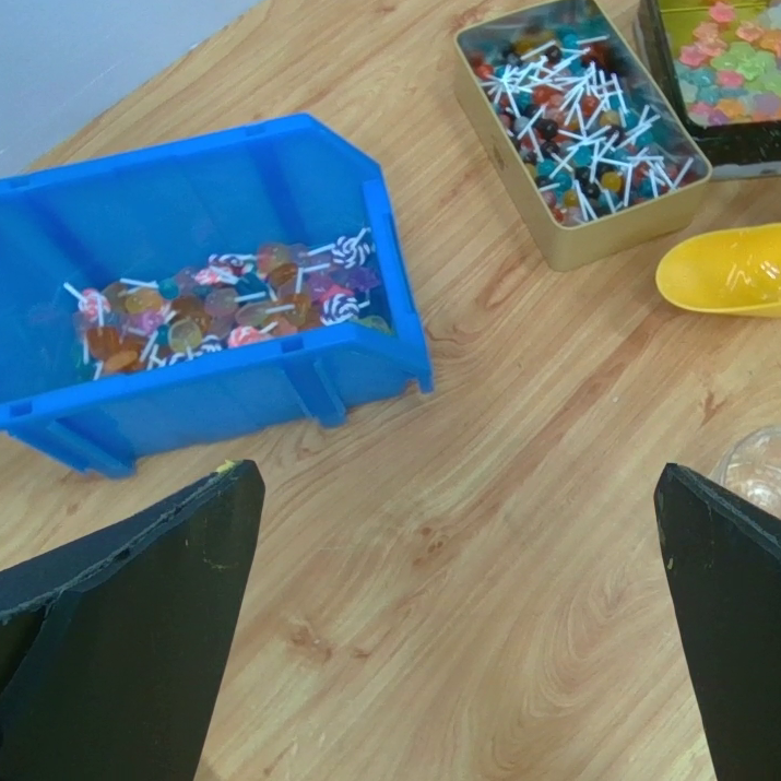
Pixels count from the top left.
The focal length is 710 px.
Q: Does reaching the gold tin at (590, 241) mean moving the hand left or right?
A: Right, judging by the image.
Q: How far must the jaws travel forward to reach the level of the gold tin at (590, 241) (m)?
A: Roughly 0.297 m ahead of the tips.
